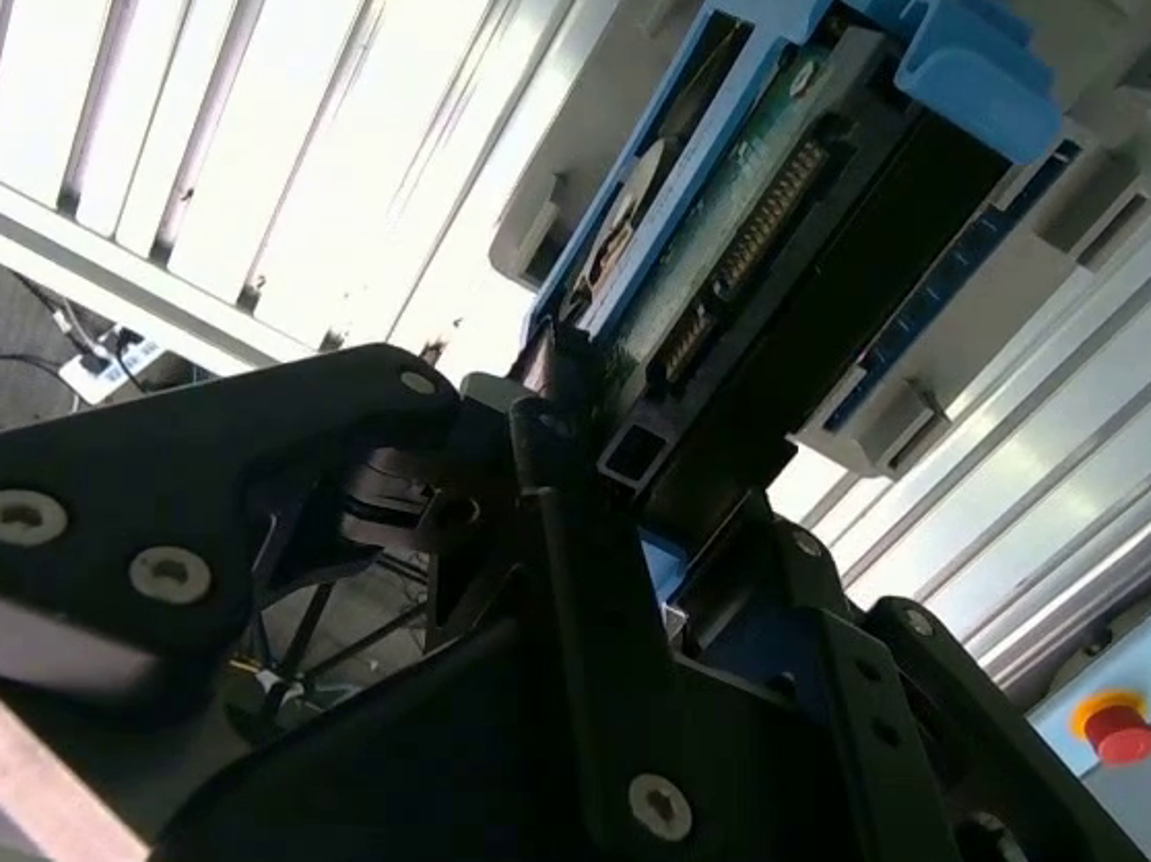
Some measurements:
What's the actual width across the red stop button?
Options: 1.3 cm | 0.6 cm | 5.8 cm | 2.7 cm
2.7 cm
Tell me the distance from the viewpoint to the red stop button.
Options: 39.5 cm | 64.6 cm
39.5 cm
